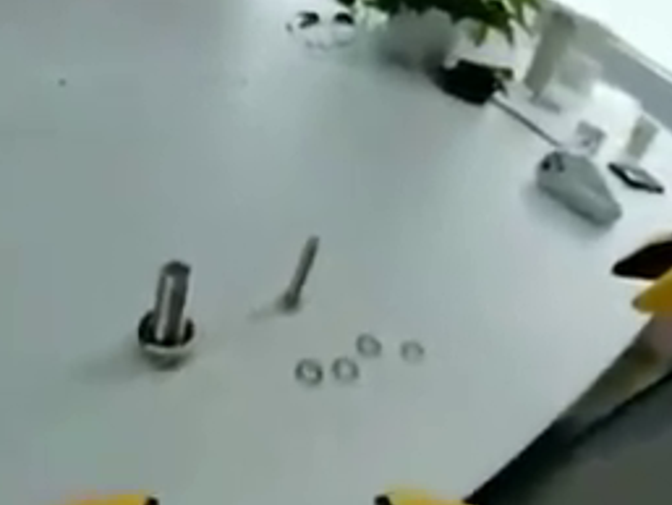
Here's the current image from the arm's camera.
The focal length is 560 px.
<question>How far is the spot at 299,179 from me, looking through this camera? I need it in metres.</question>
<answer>0.559m</answer>
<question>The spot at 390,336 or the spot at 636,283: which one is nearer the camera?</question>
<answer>The spot at 390,336</answer>
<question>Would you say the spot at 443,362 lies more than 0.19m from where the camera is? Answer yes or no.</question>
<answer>Yes</answer>
